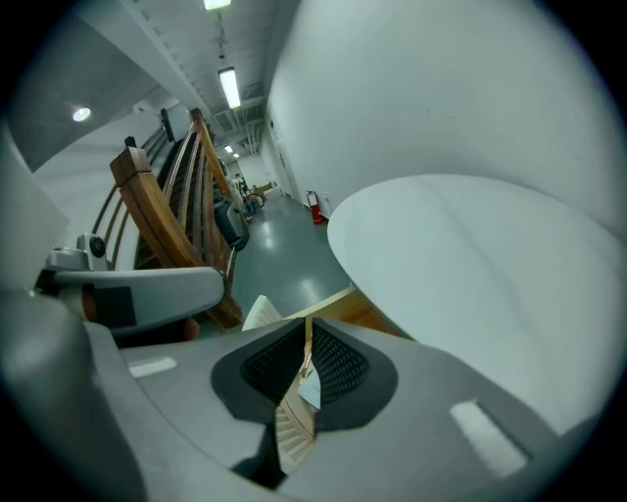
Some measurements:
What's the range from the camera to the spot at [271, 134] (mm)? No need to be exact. The range from the camera to the spot at [271, 134] is 2698mm.
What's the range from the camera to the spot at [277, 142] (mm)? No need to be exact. The range from the camera to the spot at [277, 142] is 2629mm.
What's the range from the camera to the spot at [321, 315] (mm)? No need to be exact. The range from the camera to the spot at [321, 315] is 281mm.
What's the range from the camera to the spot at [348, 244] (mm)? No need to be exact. The range from the camera to the spot at [348, 244] is 184mm.
